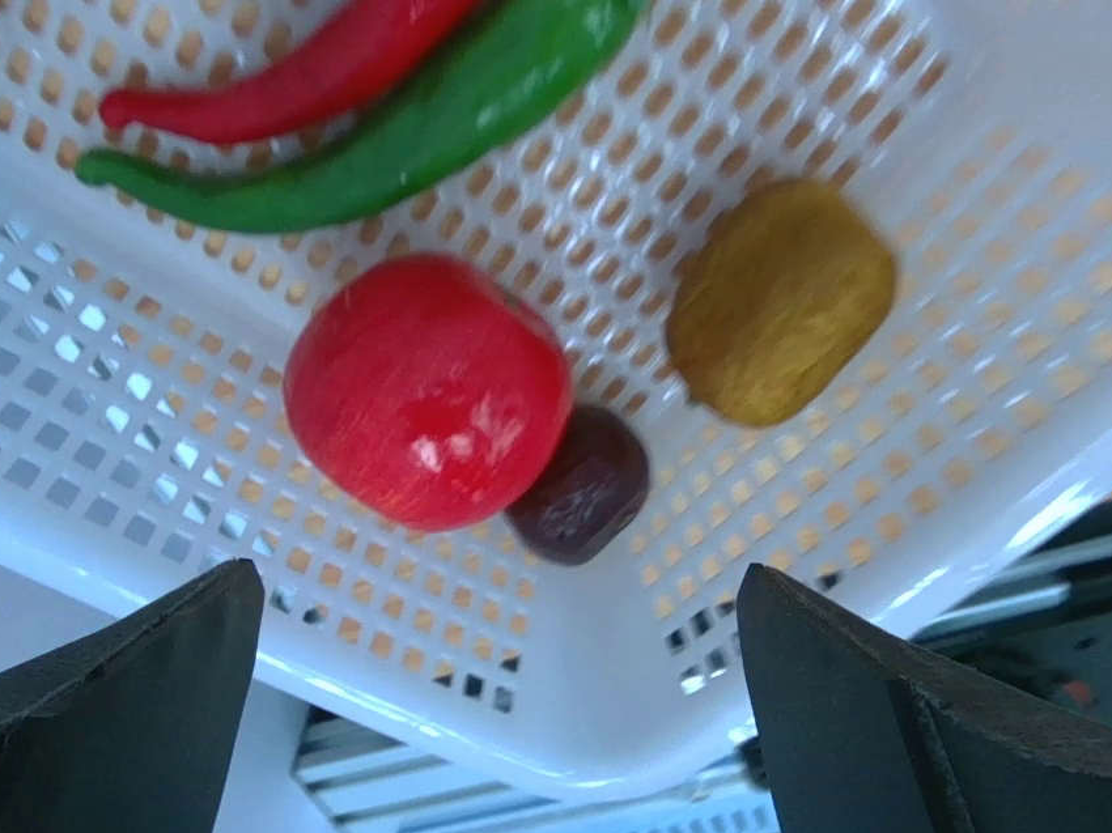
For the red apple at (425, 391), the width is 3 inches.
Looking through the camera, the green chili at (441, 119) is about 8 inches away.
The red apple at (425, 391) sits 8 inches from the camera.
The picture puts the red chili at (304, 68) at a depth of 8 inches.
